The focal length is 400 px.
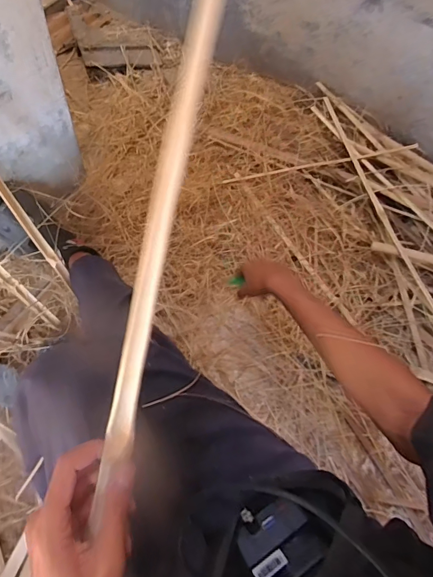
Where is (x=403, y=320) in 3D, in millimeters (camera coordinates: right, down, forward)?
(430, 58, 1081)

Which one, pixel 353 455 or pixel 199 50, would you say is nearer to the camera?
pixel 199 50

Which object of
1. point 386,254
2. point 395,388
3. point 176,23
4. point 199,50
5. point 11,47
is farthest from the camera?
point 176,23

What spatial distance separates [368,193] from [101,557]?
40.88 inches

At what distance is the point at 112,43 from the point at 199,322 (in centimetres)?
104.5

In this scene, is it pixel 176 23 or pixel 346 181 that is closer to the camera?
pixel 346 181

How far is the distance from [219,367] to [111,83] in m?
1.025

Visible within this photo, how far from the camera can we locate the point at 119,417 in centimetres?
35.2

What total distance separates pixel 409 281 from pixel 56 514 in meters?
0.986

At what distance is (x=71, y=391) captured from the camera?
1.490ft

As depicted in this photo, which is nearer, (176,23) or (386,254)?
(386,254)

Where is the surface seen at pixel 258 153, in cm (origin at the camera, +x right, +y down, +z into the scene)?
(11.3, -40.0, 115.1)

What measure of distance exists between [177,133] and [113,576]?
13.42 inches

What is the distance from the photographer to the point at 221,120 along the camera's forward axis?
118.7 cm

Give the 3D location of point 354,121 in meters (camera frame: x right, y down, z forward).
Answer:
(0.393, -0.503, 1.205)

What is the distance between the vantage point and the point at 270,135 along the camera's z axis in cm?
117.4

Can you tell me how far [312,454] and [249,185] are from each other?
0.660m

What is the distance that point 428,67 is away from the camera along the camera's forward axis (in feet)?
3.475

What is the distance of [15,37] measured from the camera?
2.033ft

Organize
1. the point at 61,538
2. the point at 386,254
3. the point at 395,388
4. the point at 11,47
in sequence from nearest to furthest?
the point at 61,538 → the point at 395,388 → the point at 11,47 → the point at 386,254

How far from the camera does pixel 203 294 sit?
101.9cm

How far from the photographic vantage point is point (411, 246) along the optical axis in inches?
43.10

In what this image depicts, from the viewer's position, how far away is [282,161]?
115.0cm
